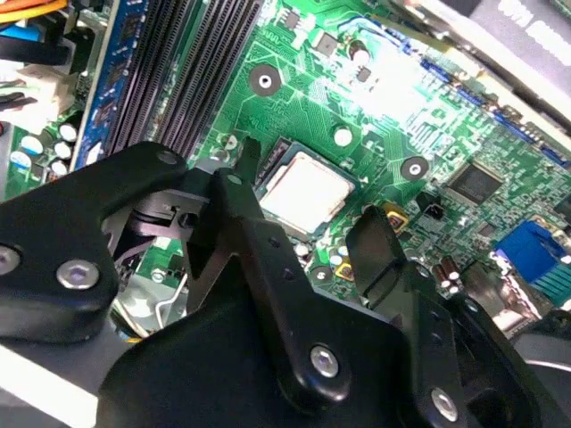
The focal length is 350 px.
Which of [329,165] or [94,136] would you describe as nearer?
[94,136]

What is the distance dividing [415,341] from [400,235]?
4.01 inches

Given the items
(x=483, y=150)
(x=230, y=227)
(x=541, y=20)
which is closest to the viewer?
(x=541, y=20)

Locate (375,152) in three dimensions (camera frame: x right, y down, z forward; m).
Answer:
(0.039, -0.026, 0.152)

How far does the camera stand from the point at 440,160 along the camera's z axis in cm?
15.4

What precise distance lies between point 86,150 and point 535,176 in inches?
7.34

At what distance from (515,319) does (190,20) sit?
18.9 centimetres

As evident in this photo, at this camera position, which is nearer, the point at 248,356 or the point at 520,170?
the point at 248,356

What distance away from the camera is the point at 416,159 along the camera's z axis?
15.4cm

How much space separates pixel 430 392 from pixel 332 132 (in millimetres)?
103

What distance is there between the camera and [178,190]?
0.103 metres

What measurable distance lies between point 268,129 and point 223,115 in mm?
19

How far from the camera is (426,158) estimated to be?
15.3 cm

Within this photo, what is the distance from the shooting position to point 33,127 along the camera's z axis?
0.392 feet

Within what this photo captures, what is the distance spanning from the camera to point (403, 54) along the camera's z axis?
128 mm

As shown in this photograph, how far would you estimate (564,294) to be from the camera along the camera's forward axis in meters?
0.160

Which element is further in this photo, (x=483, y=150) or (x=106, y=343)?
(x=483, y=150)

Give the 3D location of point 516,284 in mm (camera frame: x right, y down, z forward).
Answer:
(122, 38, 184)

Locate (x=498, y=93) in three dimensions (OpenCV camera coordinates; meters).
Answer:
(0.040, -0.022, 0.065)

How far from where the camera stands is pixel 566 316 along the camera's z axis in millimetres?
131

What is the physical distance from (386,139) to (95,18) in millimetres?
116

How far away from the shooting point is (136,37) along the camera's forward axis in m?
0.116

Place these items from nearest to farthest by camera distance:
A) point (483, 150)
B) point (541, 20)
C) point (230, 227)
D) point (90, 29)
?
point (541, 20) → point (230, 227) → point (90, 29) → point (483, 150)
